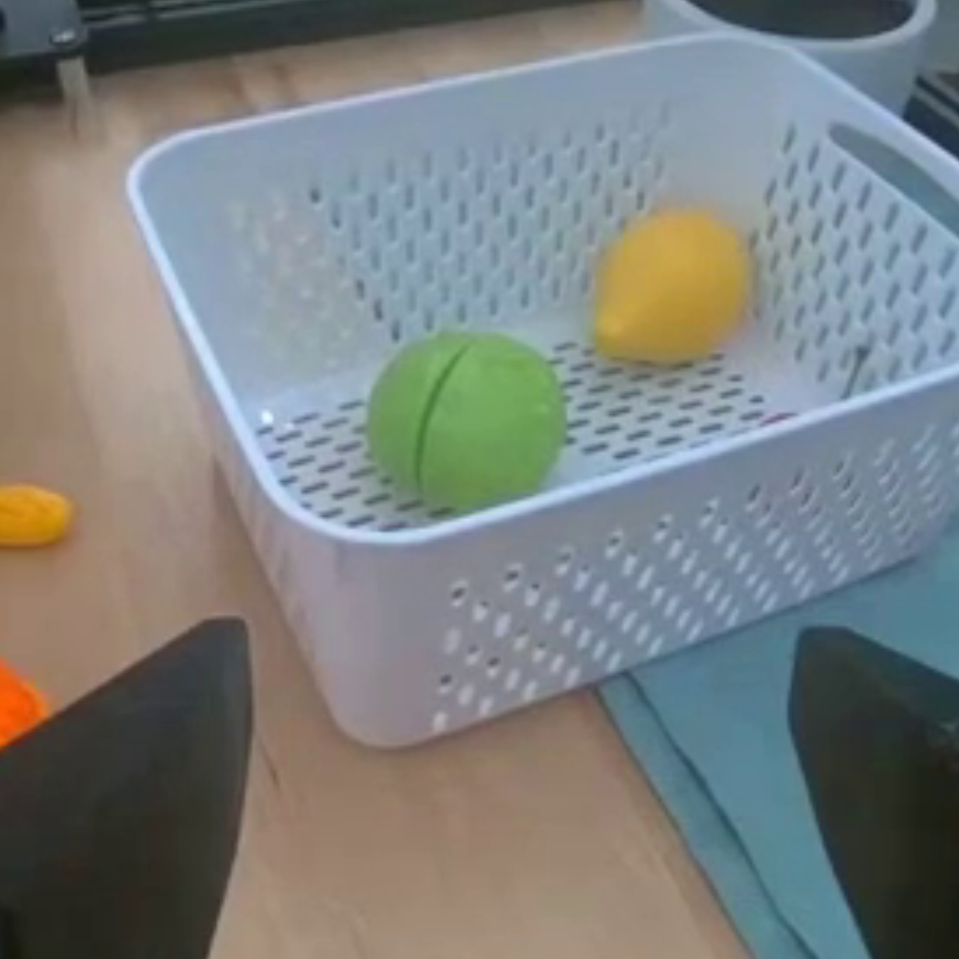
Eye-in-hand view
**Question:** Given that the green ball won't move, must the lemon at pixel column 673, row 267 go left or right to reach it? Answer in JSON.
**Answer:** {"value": "left"}

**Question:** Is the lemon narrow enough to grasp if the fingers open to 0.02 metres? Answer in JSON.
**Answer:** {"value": false}

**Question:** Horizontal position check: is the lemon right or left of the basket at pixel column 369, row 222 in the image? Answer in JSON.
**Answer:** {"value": "right"}

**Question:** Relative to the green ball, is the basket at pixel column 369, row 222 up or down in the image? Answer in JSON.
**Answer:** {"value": "up"}

